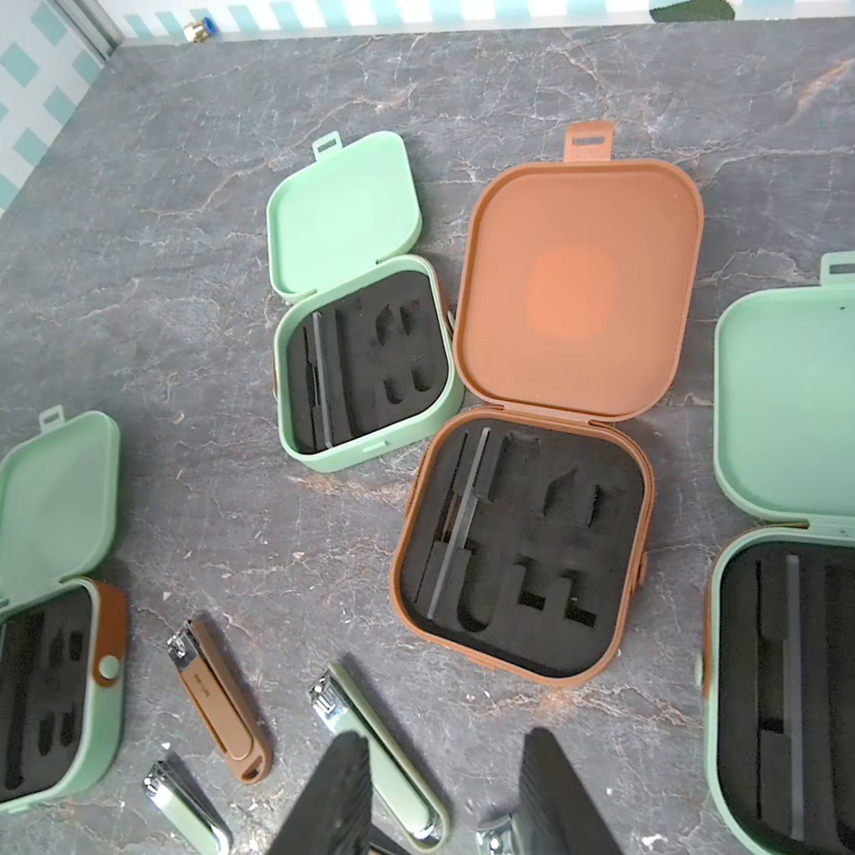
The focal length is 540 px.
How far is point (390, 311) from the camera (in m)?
0.32
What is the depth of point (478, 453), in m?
0.26
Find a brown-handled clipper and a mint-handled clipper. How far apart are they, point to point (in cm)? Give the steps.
Brown-handled clipper: at (210, 681), depth ≈ 27.5 cm
Mint-handled clipper: at (343, 708), depth ≈ 25.1 cm
Gap in the image plane ≈ 7.2 cm
Depth gap = 27.5 − 25.1 = 2.4 cm
Distance = √(gap in the image plane² + depth gap²) = √(7.2² + 2.4²) = 7.6 cm
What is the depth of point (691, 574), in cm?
23.0
